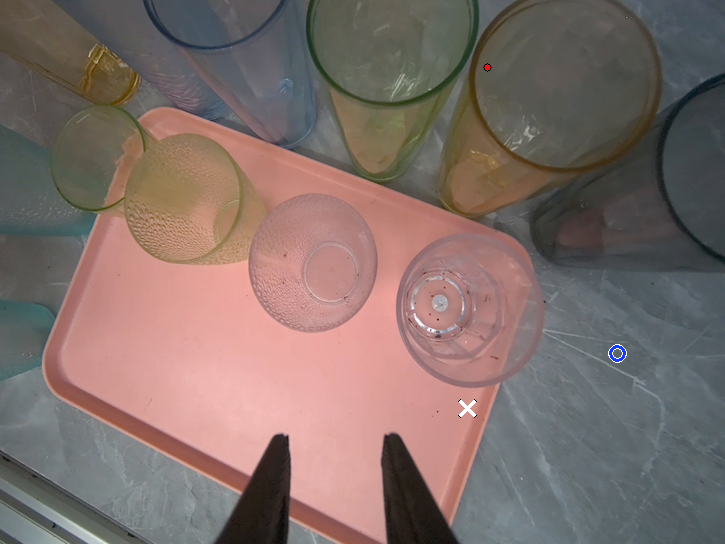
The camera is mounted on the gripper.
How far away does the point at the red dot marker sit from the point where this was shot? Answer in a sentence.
That's 16.6 centimeters.
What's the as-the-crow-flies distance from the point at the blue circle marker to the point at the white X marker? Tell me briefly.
Looks like 13.0 centimeters.
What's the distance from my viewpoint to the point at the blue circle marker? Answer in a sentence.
The point at the blue circle marker sits about 28.0 centimeters away.
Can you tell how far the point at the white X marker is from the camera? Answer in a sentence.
I'd estimate 27.7 centimeters.
